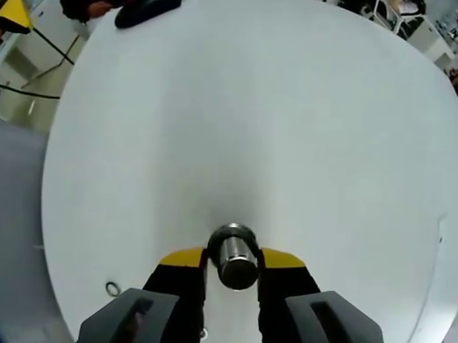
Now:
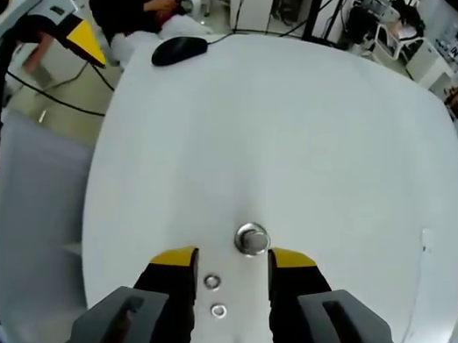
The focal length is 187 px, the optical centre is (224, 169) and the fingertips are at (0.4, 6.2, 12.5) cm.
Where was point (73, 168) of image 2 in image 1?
[31, 160]
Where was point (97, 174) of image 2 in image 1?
[54, 161]
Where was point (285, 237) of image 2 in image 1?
[285, 232]
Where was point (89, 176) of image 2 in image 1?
[44, 166]
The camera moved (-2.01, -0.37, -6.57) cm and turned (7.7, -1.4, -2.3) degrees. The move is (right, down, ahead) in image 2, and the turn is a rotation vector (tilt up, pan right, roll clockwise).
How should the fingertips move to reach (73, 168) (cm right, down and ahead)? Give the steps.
Same point in image 1: (31, 160)
Lens distortion: too large to triangulate
Depth by eye ≈ 21.5 cm
Right of the camera ≈ -23.0 cm
Down from the camera ≈ -0.1 cm
Offset = (right, down, depth) − fingertips = (-23.0, -0.1, 21.5) − (0.4, 6.2, 12.5) = (-23.4, -6.3, 9.0) cm
Is that point where the fingertips would close? no
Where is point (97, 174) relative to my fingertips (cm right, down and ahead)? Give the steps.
Same point in image 1: (54, 161)
Lens distortion: too large to triangulate
Depth by eye ≈ 22.3 cm
Right of the camera ≈ -18.2 cm
Down from the camera ≈ 0.7 cm
Offset = (right, down, depth) − fingertips = (-18.2, 0.7, 22.3) − (0.4, 6.2, 12.5) = (-18.6, -5.5, 9.8) cm
Is that point where the fingertips would close? no
